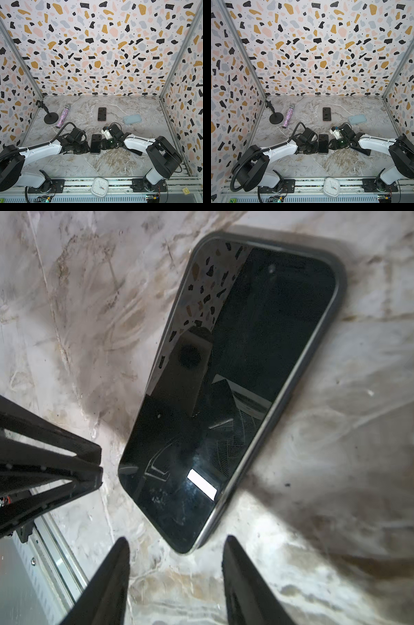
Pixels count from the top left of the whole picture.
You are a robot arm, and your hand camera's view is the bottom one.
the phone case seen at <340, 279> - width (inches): 3.1
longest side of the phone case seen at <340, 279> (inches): 6.0
